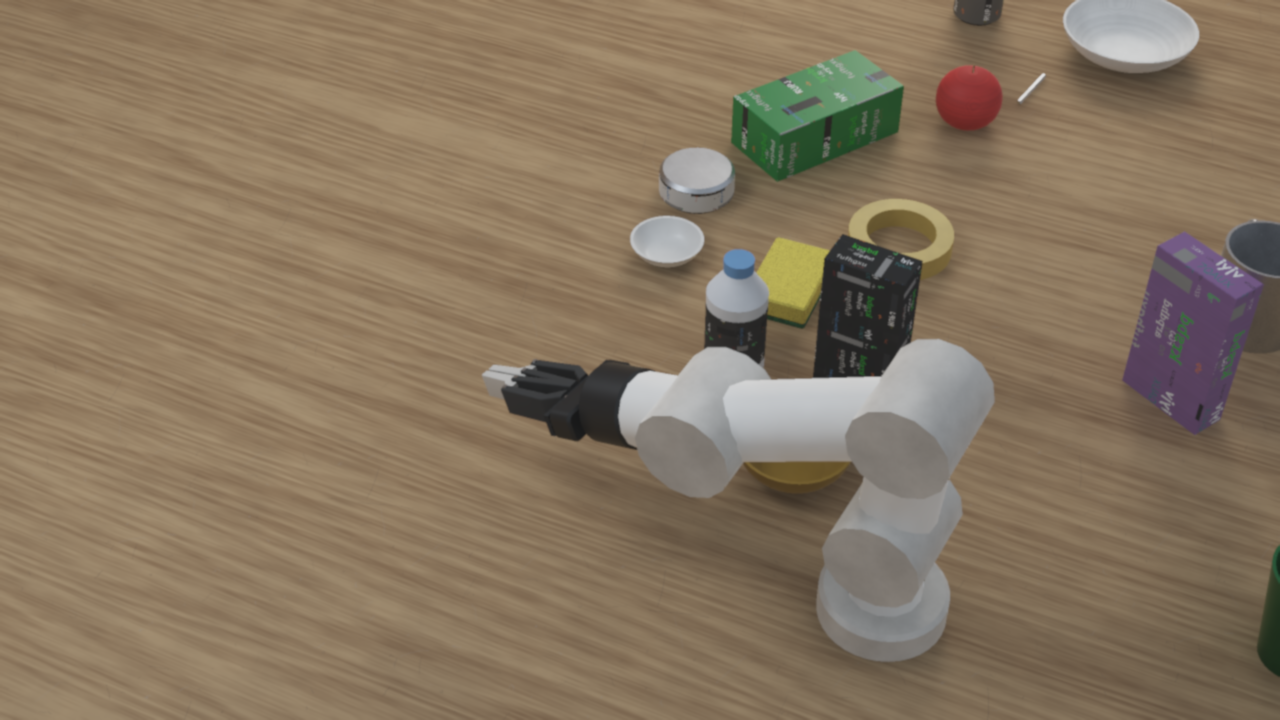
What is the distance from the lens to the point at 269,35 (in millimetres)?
2207

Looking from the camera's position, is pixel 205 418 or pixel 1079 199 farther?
pixel 1079 199

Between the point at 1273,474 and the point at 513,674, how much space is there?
0.747m

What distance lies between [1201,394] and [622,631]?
1.982 feet

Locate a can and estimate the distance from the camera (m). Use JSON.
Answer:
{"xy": [696, 180], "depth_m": 1.927}

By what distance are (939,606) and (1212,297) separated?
394 mm

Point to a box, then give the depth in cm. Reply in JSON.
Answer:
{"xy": [816, 115], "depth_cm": 196.4}

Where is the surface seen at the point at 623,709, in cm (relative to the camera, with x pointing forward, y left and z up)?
(144.9, 1.4, -29.2)

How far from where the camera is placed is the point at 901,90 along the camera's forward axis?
6.596 feet

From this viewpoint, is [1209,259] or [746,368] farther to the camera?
[1209,259]

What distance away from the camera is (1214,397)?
166.1 centimetres

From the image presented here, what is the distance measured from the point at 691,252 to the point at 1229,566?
2.116 ft

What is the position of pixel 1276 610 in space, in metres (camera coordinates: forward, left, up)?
(1.430, -0.525, -0.206)

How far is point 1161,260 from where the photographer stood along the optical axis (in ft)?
5.335

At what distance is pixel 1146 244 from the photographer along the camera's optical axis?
1.901 m

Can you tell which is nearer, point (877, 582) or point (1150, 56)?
point (877, 582)

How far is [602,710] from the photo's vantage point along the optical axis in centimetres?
144.8

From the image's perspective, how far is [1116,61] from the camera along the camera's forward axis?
209.9cm

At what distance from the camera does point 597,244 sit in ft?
6.231
